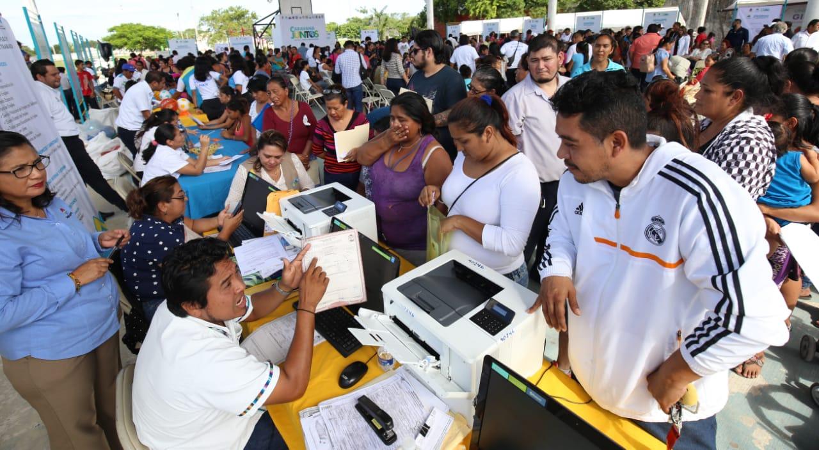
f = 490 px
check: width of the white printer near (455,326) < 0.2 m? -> no
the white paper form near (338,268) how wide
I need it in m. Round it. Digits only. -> 0.20
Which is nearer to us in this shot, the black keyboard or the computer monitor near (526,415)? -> computer monitor
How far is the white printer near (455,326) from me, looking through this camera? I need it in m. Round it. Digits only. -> 1.06
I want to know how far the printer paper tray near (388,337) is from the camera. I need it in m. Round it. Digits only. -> 1.17
